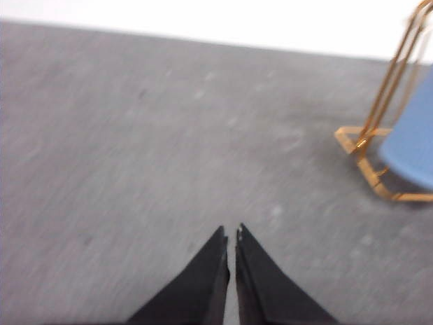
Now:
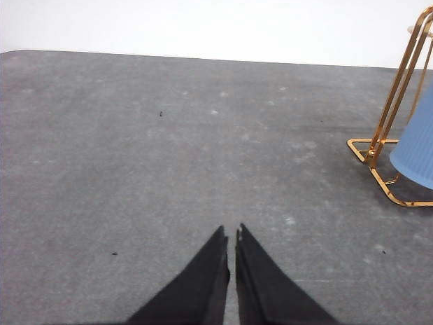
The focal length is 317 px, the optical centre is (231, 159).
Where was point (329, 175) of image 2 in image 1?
[316, 165]
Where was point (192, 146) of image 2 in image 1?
[175, 129]
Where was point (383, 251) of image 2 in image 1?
[371, 245]
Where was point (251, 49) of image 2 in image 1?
[239, 32]
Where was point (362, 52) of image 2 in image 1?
[351, 42]
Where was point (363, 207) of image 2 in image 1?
[351, 199]
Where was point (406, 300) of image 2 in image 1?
[394, 294]
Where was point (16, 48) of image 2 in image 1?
out of view
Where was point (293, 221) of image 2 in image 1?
[280, 211]
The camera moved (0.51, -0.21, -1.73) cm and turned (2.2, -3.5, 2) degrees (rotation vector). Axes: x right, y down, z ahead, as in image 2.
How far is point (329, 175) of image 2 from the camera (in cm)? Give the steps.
Same point in image 1: (316, 165)
Lens distortion: small
Corrected for the turn = (316, 165) rotated by (-2.2, 3.5, -2) degrees = (338, 174)
Shift in x = 338 - 329 = 9 px, too small to triangulate
Estimated depth ≈ 35.7 cm
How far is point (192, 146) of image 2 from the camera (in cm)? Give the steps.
Same point in image 1: (175, 129)
Lens distortion: small
Corrected for the turn = (175, 129) rotated by (-2.2, 3.5, -2) degrees = (194, 143)
Shift in y = 143 - 146 = -3 px, too small to triangulate
Estimated depth ≈ 38.7 cm
